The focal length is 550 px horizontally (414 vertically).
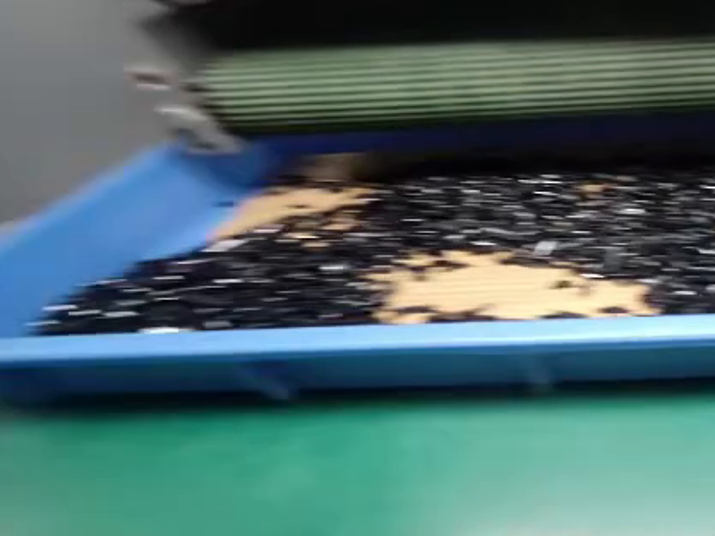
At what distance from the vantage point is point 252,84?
455 millimetres

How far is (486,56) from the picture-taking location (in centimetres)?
36.9

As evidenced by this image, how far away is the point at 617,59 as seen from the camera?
328 millimetres

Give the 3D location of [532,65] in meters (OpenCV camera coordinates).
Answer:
(0.105, -0.180, 0.358)

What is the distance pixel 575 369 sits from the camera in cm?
25.3

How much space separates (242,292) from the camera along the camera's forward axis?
421mm

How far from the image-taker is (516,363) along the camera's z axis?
0.267 metres

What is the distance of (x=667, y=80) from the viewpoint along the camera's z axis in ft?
1.062

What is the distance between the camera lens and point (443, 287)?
14.72 inches

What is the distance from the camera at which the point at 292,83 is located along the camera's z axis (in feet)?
1.447

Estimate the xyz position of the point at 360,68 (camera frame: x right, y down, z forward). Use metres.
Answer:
(0.002, -0.179, 0.412)

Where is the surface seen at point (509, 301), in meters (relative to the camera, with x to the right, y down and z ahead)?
(0.084, 0.028, 0.337)

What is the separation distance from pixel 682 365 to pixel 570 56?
0.276 m
